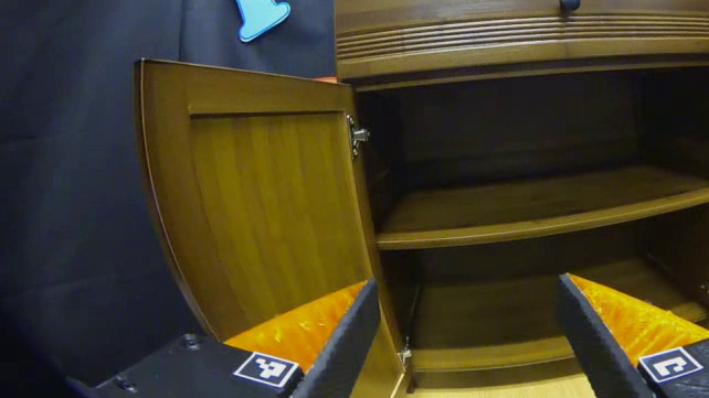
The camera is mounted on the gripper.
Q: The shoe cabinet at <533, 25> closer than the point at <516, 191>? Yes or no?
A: yes
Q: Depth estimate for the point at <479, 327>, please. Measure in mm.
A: 597 millimeters
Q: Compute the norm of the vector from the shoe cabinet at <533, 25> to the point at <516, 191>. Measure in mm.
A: 340 millimeters
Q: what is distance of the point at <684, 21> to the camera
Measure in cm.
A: 23.1 centimeters
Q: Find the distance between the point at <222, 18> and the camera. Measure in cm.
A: 81.2 centimeters
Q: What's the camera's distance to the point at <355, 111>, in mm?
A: 397 millimeters
